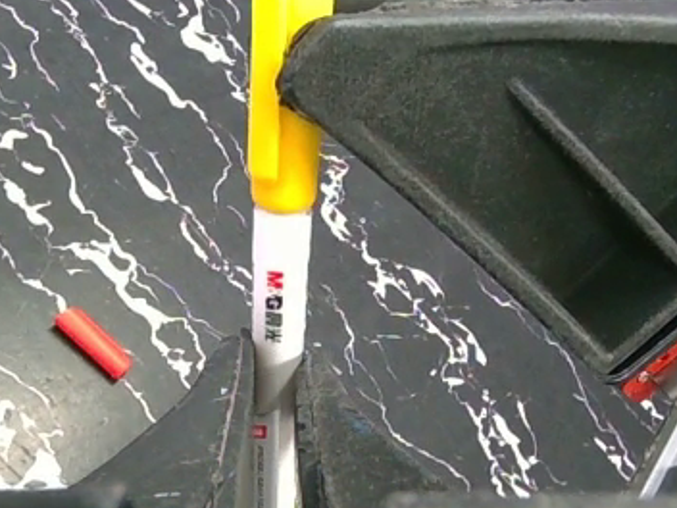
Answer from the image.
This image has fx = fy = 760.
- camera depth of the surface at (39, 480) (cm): 32.1
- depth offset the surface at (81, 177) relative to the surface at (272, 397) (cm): 26.5
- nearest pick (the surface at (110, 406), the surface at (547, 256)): surface at (547, 256)
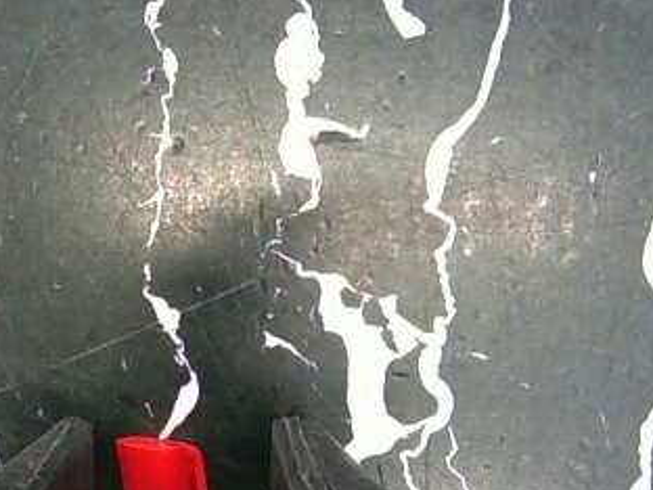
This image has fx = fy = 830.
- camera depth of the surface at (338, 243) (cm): 15.2
